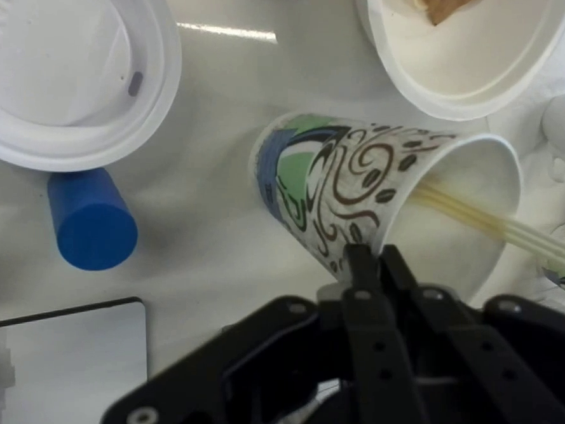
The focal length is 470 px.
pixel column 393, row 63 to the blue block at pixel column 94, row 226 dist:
155 millimetres
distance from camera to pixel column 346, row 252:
161 millimetres
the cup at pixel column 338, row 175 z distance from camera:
180 millimetres
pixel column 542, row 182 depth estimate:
420 millimetres
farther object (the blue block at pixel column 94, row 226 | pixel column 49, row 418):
Pixel column 49, row 418
